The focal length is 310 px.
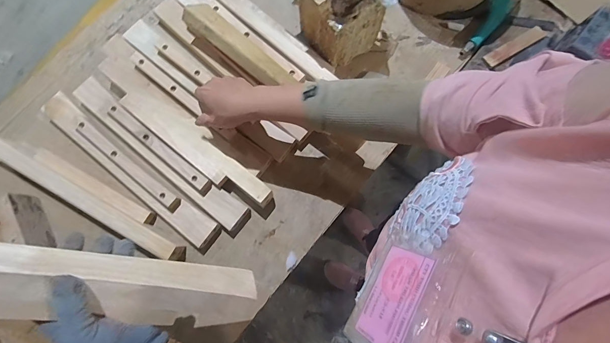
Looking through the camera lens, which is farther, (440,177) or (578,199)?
(440,177)

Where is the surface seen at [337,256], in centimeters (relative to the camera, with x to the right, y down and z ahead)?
(13.6, 36.2, 132.1)

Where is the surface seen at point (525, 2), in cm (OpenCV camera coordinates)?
(44.2, -33.9, 62.5)

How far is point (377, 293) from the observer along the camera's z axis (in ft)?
0.854

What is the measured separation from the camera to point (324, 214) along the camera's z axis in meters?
0.535

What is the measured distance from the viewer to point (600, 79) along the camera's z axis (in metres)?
0.201

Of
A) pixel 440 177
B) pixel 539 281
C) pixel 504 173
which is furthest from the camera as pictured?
pixel 440 177

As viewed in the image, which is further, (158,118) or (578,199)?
(158,118)

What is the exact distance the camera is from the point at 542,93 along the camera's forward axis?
0.743ft

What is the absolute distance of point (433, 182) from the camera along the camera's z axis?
10.45 inches

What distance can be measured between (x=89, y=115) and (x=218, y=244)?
334 mm

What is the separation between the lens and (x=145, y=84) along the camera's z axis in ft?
1.818

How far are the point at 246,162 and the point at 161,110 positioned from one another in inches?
6.86

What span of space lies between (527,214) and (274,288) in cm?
40.7

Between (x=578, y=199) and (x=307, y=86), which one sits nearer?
(x=578, y=199)

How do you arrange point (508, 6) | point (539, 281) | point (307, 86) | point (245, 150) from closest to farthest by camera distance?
point (539, 281) → point (307, 86) → point (245, 150) → point (508, 6)

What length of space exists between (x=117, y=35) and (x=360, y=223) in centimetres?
101.2

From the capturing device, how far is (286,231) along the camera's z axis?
20.89 inches

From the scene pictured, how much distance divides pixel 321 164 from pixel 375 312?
12.88 inches

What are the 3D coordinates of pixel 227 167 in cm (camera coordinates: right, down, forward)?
(-12.6, -0.6, 50.6)

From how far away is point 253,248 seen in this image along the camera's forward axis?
1.718ft

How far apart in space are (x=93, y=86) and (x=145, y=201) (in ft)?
0.764

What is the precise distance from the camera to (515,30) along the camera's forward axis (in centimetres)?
60.8
